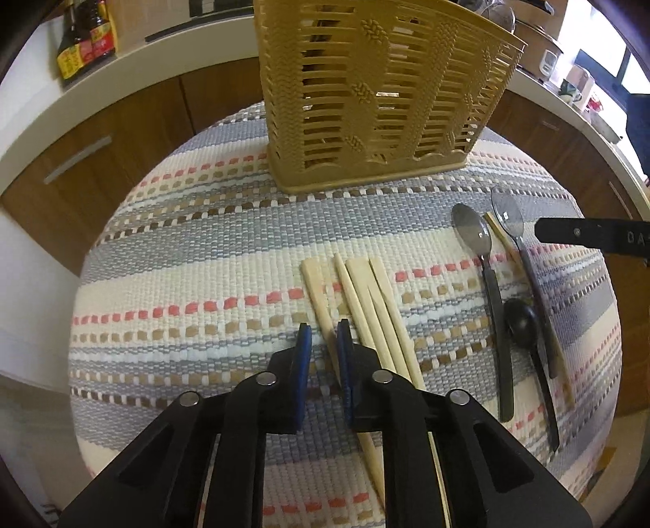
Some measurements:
How far is the spot at pixel [480, 188] from me, looking through this camera? (Unit: cm) No need to be exact.
19 centimeters
How distant is the spot at pixel [158, 231] from the spot at pixel [409, 412]? (Unit: cm) No need to be exact.
19 centimeters
Tell me how far into the scene the spot at pixel [246, 319] sits, measured from the camera. (Unit: cm) No need to be exact.
13 centimeters
How far from the camera would you say the spot at pixel [296, 131] is? (Unit: cm) No need to be exact.
13 centimeters
